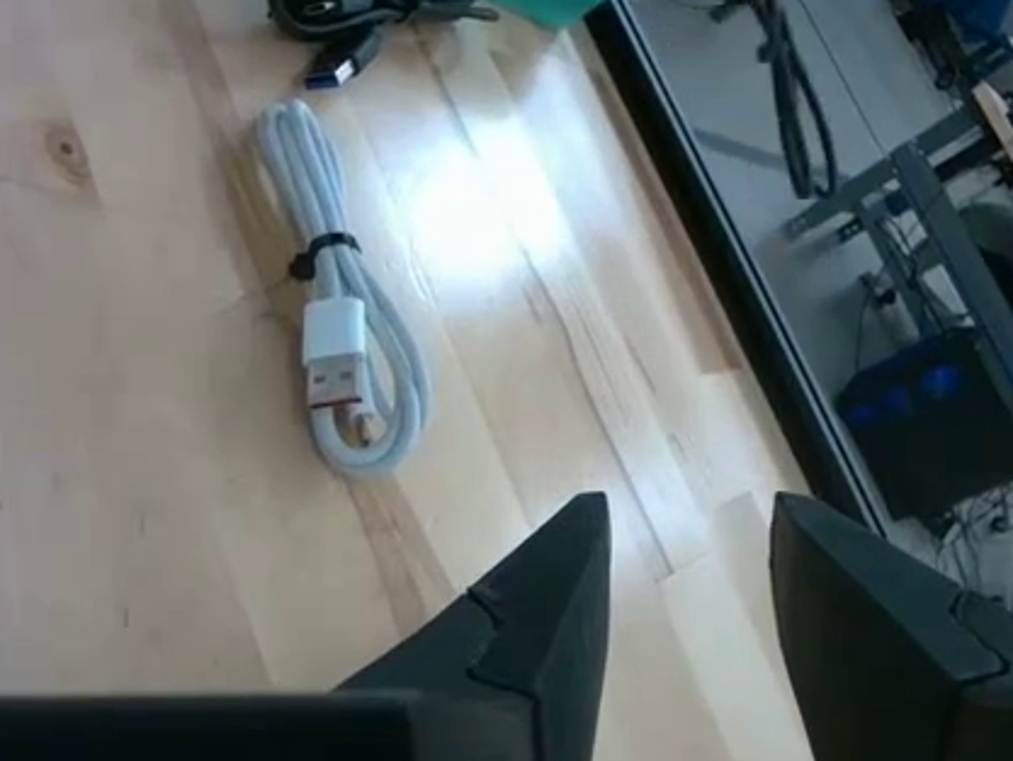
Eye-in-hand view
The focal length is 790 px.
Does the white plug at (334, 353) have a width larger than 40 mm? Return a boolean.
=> False
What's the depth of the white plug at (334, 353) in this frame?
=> 187 mm.
